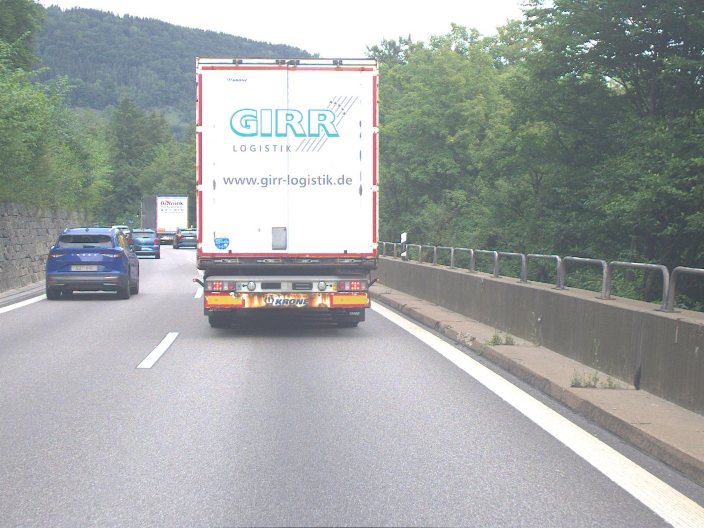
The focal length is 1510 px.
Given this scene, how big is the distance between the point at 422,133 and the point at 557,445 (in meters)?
60.3

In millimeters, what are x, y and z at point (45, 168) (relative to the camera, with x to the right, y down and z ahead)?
(-9352, -2890, 45952)

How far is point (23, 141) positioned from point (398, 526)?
31169 millimetres

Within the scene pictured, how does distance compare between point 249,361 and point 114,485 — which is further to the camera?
point 249,361

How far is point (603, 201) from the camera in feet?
129

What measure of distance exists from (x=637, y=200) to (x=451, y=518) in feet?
80.7

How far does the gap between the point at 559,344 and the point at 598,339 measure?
7.28 ft

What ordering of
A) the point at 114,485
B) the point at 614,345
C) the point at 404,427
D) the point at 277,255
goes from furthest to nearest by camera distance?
the point at 277,255
the point at 614,345
the point at 404,427
the point at 114,485

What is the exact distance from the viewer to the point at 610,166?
123 ft

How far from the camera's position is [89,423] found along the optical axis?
1205 centimetres

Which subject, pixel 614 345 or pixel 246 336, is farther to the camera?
pixel 246 336

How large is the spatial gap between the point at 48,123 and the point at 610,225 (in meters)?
16.2

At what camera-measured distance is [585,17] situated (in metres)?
33.6

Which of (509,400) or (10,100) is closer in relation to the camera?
(509,400)

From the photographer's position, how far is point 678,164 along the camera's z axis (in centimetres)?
3135

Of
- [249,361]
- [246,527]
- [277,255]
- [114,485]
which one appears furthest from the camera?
[277,255]

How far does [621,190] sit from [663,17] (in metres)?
4.52

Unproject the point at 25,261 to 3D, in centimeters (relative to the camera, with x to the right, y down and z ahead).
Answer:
(-826, -7, 3804)

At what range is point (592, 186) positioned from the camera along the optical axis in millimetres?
39696

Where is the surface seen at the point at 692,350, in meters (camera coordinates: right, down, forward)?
(2.75, 0.70, 12.23)

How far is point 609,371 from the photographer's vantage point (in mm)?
15442

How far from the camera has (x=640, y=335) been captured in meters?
14.2

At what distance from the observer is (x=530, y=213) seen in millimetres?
49215
